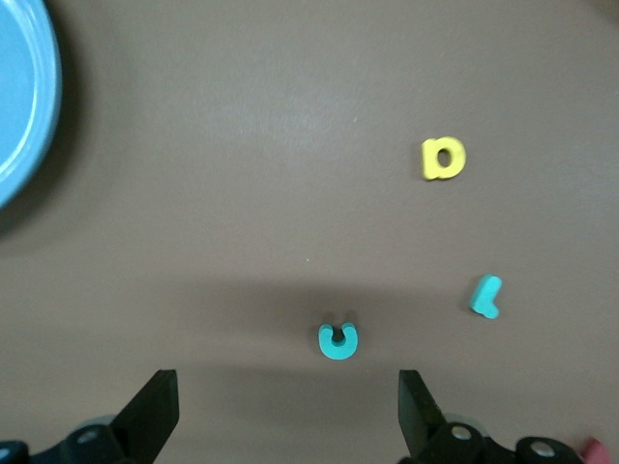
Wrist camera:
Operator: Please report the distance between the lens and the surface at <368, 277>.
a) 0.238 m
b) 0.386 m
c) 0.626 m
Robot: a)
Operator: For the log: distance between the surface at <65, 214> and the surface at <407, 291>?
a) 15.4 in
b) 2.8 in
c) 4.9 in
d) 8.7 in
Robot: d)
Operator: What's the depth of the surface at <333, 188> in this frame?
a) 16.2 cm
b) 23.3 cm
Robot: b)
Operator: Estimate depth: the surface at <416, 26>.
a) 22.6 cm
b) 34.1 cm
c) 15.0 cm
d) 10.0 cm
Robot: a)
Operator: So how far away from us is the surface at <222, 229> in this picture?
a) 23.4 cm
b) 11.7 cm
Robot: a)
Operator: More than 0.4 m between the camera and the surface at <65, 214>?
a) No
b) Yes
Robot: a)
